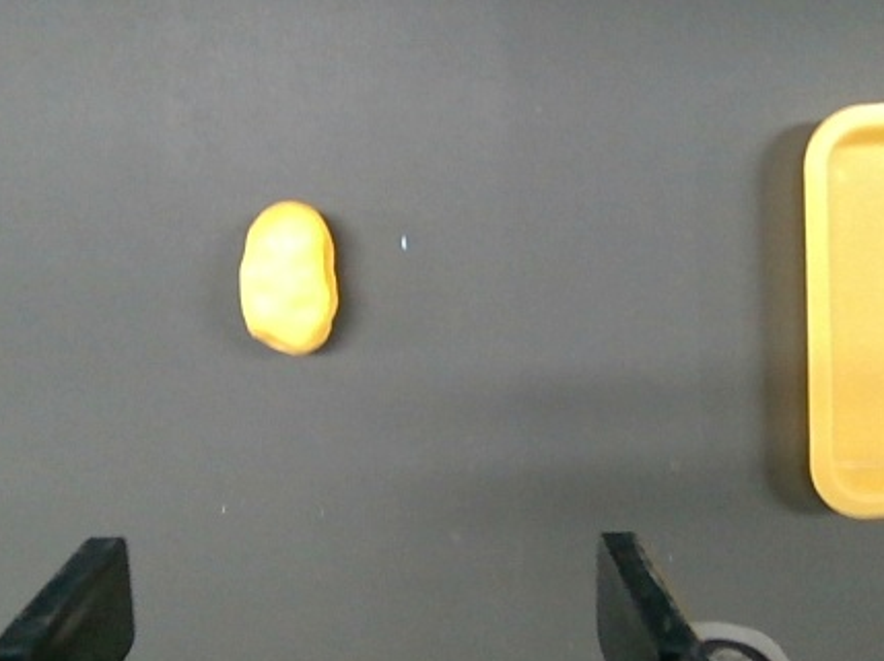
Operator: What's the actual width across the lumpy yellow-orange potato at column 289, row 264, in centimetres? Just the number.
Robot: 5.8
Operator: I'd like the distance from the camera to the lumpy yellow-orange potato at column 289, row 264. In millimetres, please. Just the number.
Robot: 482
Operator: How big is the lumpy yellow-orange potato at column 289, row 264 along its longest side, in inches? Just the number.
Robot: 3.7
